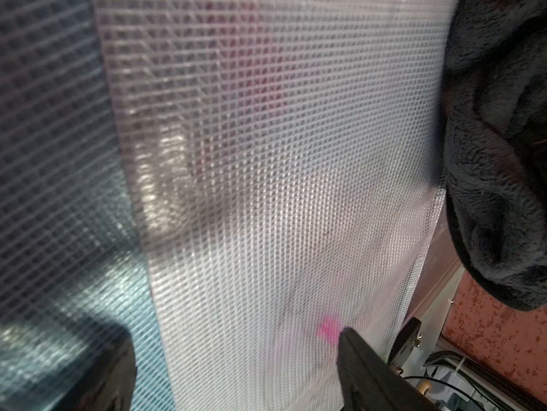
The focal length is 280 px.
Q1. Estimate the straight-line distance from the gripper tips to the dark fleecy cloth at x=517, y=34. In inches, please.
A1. From the fingertips, the distance to the dark fleecy cloth at x=517, y=34 comes to 8.0 inches.

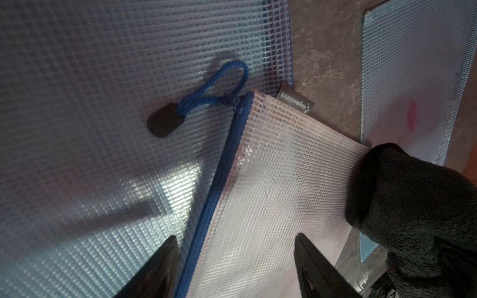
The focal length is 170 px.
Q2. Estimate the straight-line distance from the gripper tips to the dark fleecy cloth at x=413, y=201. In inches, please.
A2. From the fingertips, the distance to the dark fleecy cloth at x=413, y=201 comes to 6.9 inches.

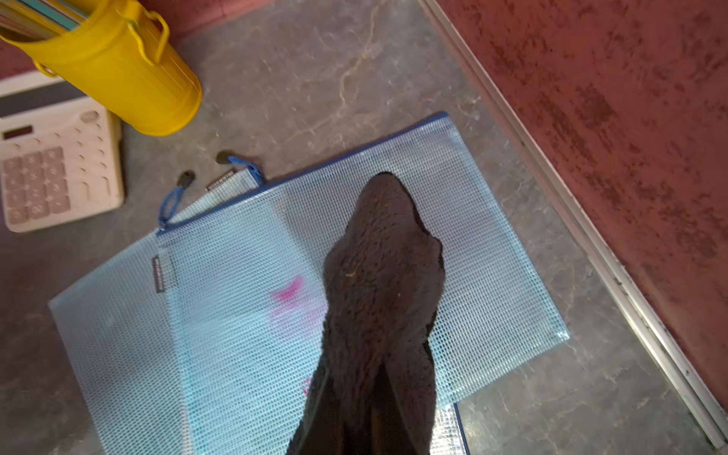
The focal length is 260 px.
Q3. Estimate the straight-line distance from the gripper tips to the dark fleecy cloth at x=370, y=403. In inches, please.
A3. From the fingertips, the distance to the dark fleecy cloth at x=370, y=403 comes to 1.2 inches.

